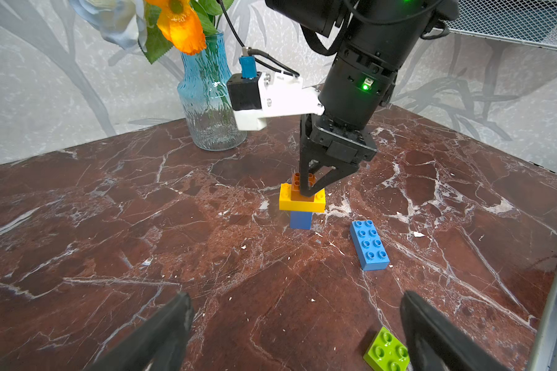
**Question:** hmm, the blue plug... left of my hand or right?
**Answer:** That's left.

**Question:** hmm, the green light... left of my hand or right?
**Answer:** That's right.

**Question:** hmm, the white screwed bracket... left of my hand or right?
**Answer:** That's left.

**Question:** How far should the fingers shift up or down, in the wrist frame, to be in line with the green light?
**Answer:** It's 77 millimetres up.

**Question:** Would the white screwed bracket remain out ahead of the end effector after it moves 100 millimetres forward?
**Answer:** Yes

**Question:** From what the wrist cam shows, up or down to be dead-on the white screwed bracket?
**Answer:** It has to go up to point at the white screwed bracket.

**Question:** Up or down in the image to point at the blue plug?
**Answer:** Shift up, then it points at the blue plug.

